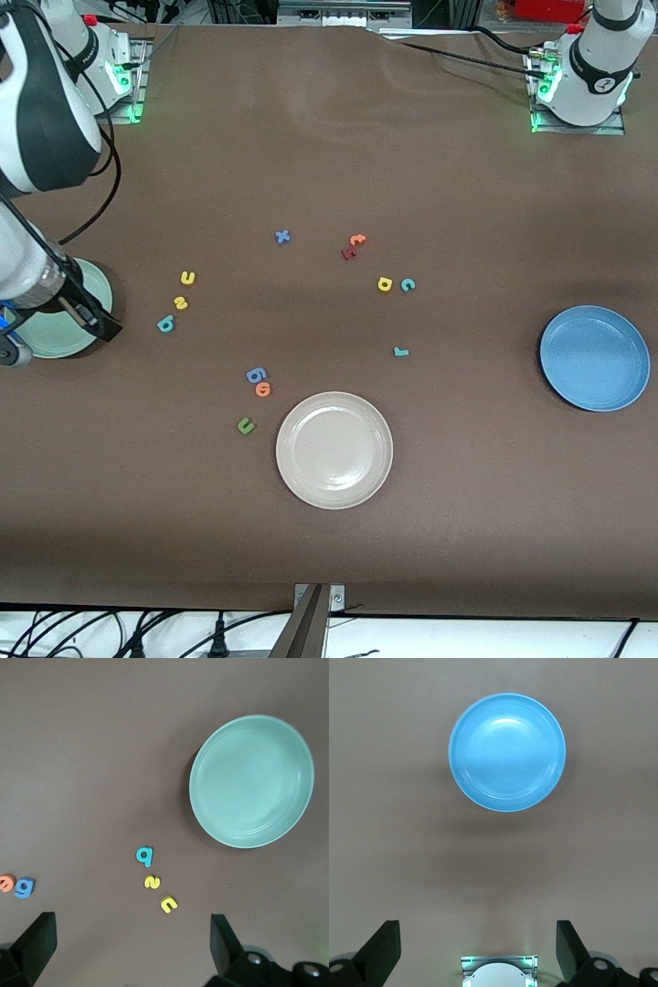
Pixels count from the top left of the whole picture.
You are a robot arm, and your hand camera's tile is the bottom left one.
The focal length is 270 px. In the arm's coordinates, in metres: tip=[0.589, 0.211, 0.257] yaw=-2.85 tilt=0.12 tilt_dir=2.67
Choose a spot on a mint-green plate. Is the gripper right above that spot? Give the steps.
Mint-green plate: at (252, 779)
Where the gripper would land: (129, 828)
Offset right in the image: about 0.194 m
Offset up in the image: about 0.074 m
Image right, in the arm's axes = (cos(yaw), sin(yaw)) = (cos(-2.85), sin(-2.85)) = (-0.958, -0.287)
Image up, in the arm's axes = (-sin(yaw), cos(yaw)) = (0.287, -0.958)
Move = offset right * image right + offset up * image up = 0.194 * (-0.958, -0.287) + 0.074 * (0.287, -0.958) = (-0.165, -0.127) m
Goal = tip + move = (0.589, 0.211) + (-0.165, -0.127) = (0.424, 0.084) m
Length of the move = sqrt((-0.165)^2 + (-0.127)^2) = 0.208 m
Lined up (within 0.02 m)? 0.208 >= 0.02, so no
